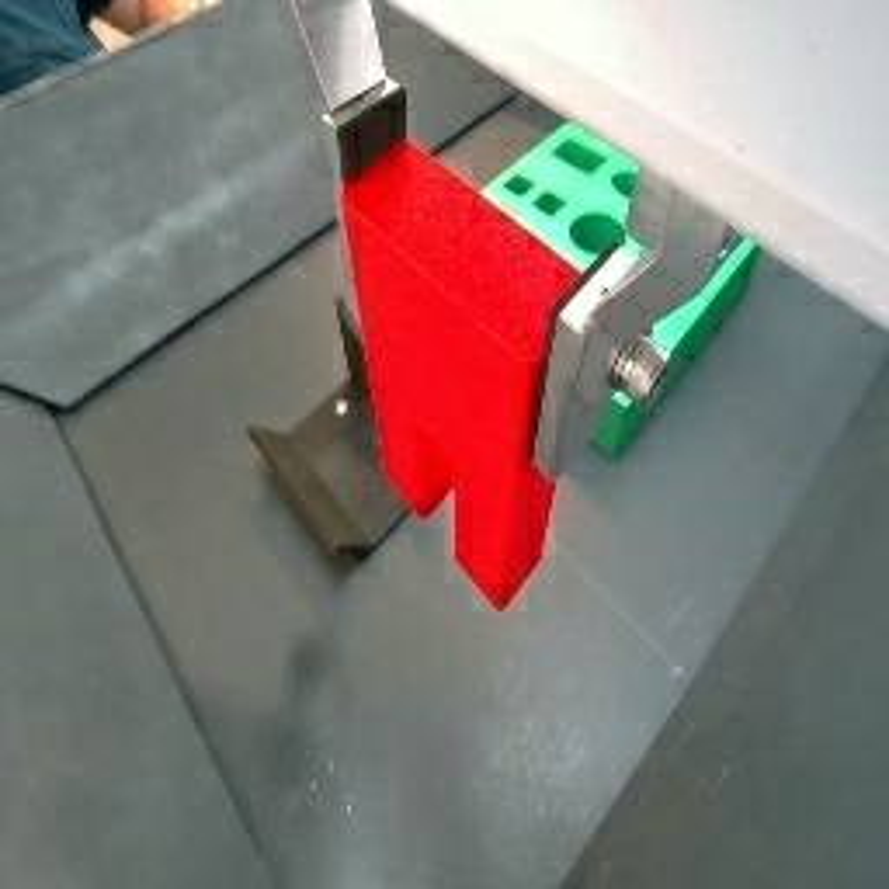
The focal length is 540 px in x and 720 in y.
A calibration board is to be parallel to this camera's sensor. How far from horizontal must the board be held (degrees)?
39°
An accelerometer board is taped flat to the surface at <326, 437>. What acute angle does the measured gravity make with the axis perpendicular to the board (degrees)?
0°
